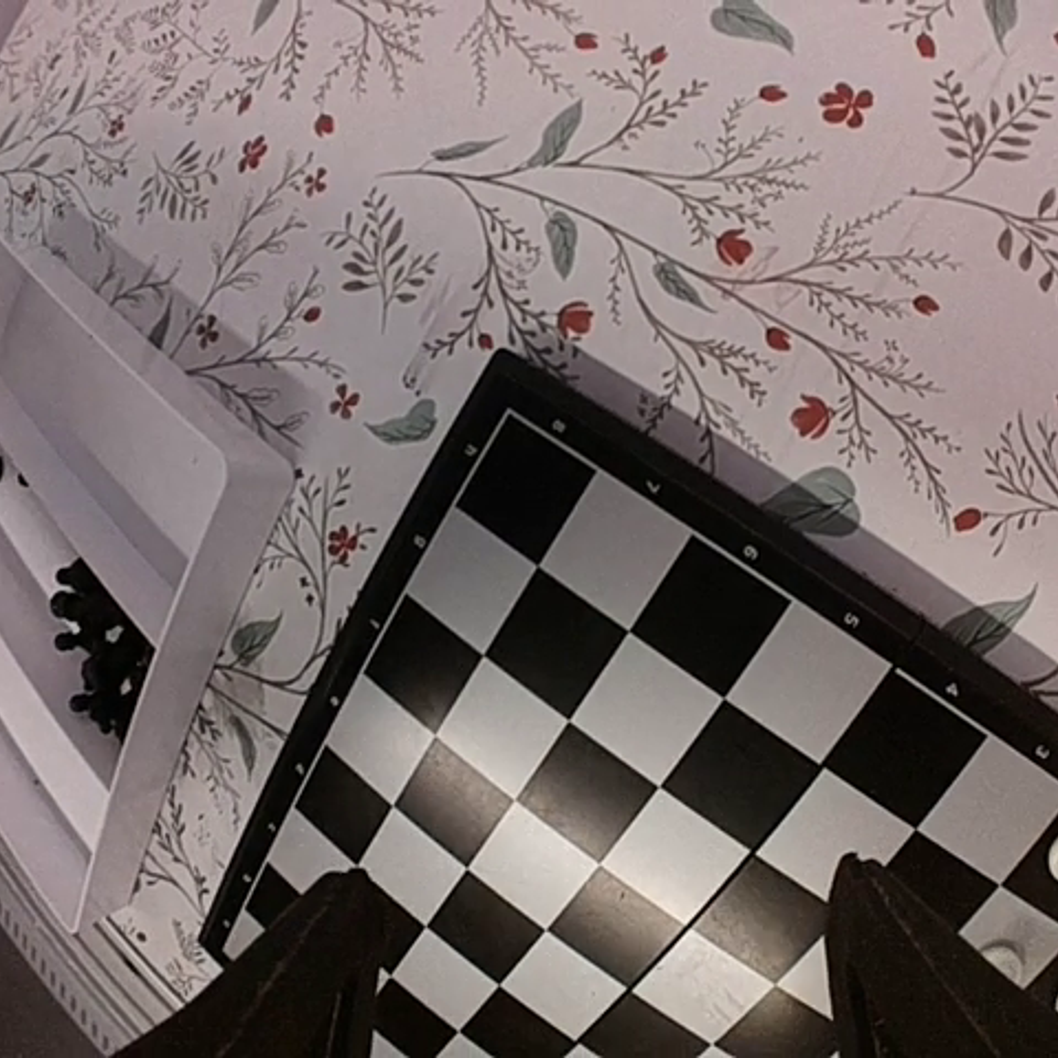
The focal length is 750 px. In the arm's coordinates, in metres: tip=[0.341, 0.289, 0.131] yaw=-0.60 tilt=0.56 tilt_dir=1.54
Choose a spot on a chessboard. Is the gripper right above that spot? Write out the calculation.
Chessboard: at (609, 721)
Going straight down, the gripper lands at: (723, 728)
Gap right in the image ≈ -0.032 m
Gap up in the image ≈ 0.000 m
Image right, in the arm's axes = (cos(yaw), sin(yaw)) = (cos(-0.60), sin(-0.60)) = (0.825, -0.565)
Image up, in the arm's axes = (-sin(yaw), cos(yaw)) = (0.565, 0.825)
Move = gap right · image right + gap up · image up = -0.032 · (0.825, -0.565) + 0.000 · (0.565, 0.825) = (-0.026, 0.018) m
Goal = tip + move = (0.341, 0.289) + (-0.026, 0.018) = (0.315, 0.307) m
Length of the move = √((-0.026)² + 0.018²) = 0.032 m
Lined up (within 0.02 m)? 0.032 ≥ 0.02, so no
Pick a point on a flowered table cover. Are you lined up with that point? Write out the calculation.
Flowered table cover: at (942, 263)
Going straight down, the gripper lands at: (723, 728)
Gap right in the image ≈ 0.066 m
Gap up in the image ≈ 0.126 m
Image right, in the arm's axes = (cos(yaw), sin(yaw)) = (cos(-0.60), sin(-0.60)) = (0.825, -0.565)
Image up, in the arm's axes = (-sin(yaw), cos(yaw)) = (0.565, 0.825)
Move = gap right · image right + gap up · image up = 0.066 · (0.825, -0.565) + 0.126 · (0.565, 0.825) = (0.126, 0.067) m
Goal = tip + move = (0.341, 0.289) + (0.126, 0.067) = (0.467, 0.356) m
Length of the move = √(0.126² + 0.067²) = 0.143 m
Lined up (within 0.02 m)? 0.143 ≥ 0.02, so no
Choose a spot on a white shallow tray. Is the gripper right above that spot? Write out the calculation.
White shallow tray: at (153, 486)
Going straight down, the gripper lands at: (723, 728)
Gap right in the image ≈ -0.236 m
Gap up in the image ≈ 0.077 m
Image right, in the arm's axes = (cos(yaw), sin(yaw)) = (cos(-0.60), sin(-0.60)) = (0.825, -0.565)
Image up, in the arm's axes = (-sin(yaw), cos(yaw)) = (0.565, 0.825)
Move = gap right · image right + gap up · image up = -0.236 · (0.825, -0.565) + 0.077 · (0.565, 0.825) = (-0.151, 0.197) m
Goal = tip + move = (0.341, 0.289) + (-0.151, 0.197) = (0.190, 0.486) m
Length of the move = √((-0.151)² + 0.197²) = 0.248 m
Lined up (within 0.02 m)? 0.248 ≥ 0.02, so no
